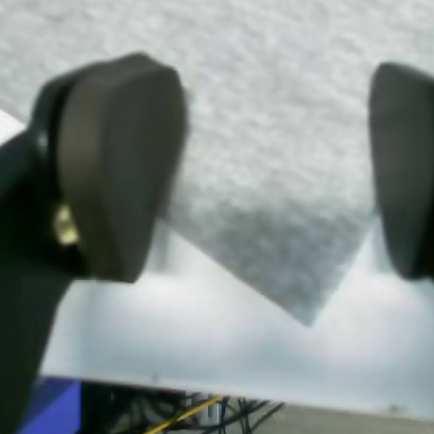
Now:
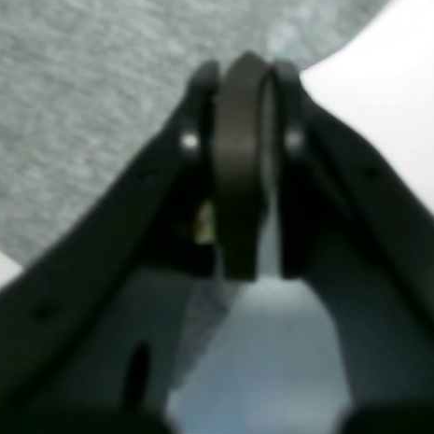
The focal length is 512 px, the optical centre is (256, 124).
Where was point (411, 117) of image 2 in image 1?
out of view
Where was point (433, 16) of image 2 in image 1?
out of view
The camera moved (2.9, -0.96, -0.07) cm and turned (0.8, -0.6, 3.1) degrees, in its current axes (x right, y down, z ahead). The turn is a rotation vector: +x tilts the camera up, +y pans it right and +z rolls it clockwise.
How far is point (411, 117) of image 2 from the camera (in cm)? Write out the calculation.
Match in image 1: out of view, so can't triangulate
Depth ≈ 11.4 cm
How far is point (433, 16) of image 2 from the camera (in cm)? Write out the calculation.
Match in image 1: out of view, so can't triangulate
Depth ≈ 11.2 cm
